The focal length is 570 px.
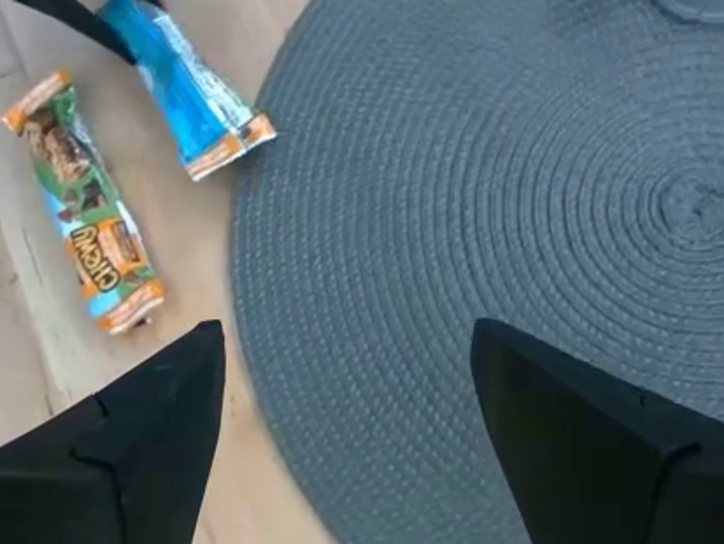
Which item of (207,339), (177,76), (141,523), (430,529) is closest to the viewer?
(141,523)

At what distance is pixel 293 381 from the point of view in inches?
9.40

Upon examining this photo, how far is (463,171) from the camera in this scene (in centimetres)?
24.1

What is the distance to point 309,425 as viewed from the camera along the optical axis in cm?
23.5

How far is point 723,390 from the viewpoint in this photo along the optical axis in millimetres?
212

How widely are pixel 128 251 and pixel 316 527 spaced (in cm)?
14.1

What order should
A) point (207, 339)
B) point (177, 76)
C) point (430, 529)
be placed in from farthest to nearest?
point (177, 76), point (430, 529), point (207, 339)

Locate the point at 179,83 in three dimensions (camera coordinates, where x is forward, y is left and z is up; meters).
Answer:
(0.250, 0.083, 0.086)

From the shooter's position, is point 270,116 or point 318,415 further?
point 270,116

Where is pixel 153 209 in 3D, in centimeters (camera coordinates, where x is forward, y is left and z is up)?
(26.4, 10.0, 3.0)

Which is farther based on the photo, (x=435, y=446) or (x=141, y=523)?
(x=435, y=446)

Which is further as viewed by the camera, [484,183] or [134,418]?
[484,183]

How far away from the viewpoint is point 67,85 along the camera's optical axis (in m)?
0.267

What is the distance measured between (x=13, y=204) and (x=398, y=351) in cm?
21.2

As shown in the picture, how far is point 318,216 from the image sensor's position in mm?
249

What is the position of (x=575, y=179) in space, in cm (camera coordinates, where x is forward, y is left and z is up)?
(23.3, -8.4, 3.7)

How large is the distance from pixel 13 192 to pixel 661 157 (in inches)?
11.88

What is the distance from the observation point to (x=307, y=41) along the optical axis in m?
0.264

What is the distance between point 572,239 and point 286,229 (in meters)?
0.117

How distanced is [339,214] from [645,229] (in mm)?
119

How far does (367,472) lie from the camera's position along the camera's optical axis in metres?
0.228

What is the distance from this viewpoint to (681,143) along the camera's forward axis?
22.8 centimetres

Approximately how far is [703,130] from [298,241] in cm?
16.4
